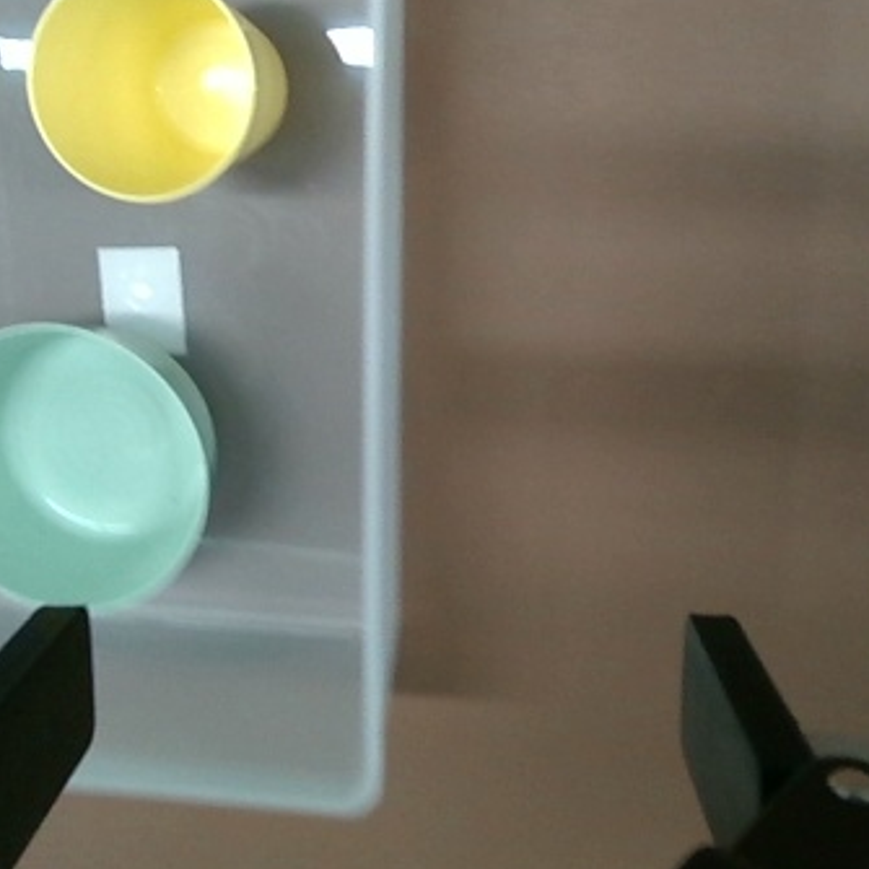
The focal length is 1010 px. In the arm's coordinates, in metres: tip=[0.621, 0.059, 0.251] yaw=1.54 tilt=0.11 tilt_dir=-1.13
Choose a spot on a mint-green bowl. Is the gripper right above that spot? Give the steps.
Mint-green bowl: pixel (63, 434)
Where the gripper would land: (489, 354)
Error right in the picture ≈ -0.188 m
Error up in the picture ≈ -0.037 m
Picture right, in the arm's axes = (cos(yaw), sin(yaw)) = (cos(1.54), sin(1.54)) = (0.031, 1.000)
Picture up, in the arm's axes = (-sin(yaw), cos(yaw)) = (-1.000, 0.031)
Move = error right * picture right + error up * picture up = -0.188 * (0.031, 1.000) + (-0.037) * (-1.000, 0.031) = (0.031, -0.189) m
Goal = tip + move = (0.621, 0.059) + (0.031, -0.189) = (0.652, -0.130) m
Distance to move = sqrt(0.031^2 + (-0.189)^2) = 0.192 m
Lined up (within 0.02 m)? 0.192 >= 0.02, so no
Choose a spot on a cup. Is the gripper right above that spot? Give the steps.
Cup: pixel (154, 84)
Where the gripper would land: (489, 354)
Error right in the picture ≈ -0.133 m
Error up in the picture ≈ 0.112 m
Picture right, in the arm's axes = (cos(yaw), sin(yaw)) = (cos(1.54), sin(1.54)) = (0.031, 1.000)
Picture up, in the arm's axes = (-sin(yaw), cos(yaw)) = (-1.000, 0.031)
Move = error right * picture right + error up * picture up = -0.133 * (0.031, 1.000) + 0.112 * (-1.000, 0.031) = (-0.116, -0.130) m
Goal = tip + move = (0.621, 0.059) + (-0.116, -0.130) = (0.505, -0.071) m
Distance to move = sqrt((-0.116)^2 + (-0.130)^2) = 0.174 m
Lined up (within 0.02 m)? 0.174 >= 0.02, so no
